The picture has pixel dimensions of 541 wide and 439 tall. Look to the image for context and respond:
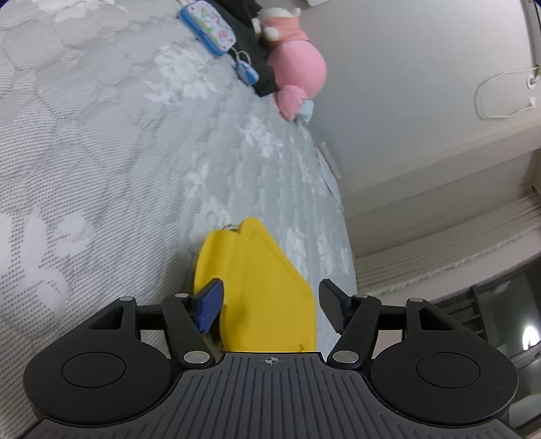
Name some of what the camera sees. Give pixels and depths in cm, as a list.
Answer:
- tin (208, 26): 40.8 cm

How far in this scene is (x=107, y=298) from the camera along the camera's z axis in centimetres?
15.3

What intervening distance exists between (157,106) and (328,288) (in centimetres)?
28.1

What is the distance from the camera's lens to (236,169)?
0.409 metres

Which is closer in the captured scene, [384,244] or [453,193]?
[453,193]

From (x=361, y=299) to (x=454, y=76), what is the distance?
4.886 ft

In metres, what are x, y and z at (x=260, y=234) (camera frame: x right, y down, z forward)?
(-0.010, 0.011, 0.250)

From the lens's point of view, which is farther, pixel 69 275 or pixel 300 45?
pixel 300 45

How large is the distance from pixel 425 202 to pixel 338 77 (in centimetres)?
106.4

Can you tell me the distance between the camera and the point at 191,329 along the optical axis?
2.93 inches

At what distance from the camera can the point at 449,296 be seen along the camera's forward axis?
1.523 meters

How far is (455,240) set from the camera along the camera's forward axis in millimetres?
1599

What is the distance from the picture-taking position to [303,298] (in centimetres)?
31.4

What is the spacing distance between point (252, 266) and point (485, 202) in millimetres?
2125

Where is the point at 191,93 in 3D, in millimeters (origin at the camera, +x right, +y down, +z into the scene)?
(-124, -200, 345)

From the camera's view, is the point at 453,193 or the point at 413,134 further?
the point at 453,193

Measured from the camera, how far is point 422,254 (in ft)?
5.581

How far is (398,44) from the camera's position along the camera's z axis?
0.874 metres
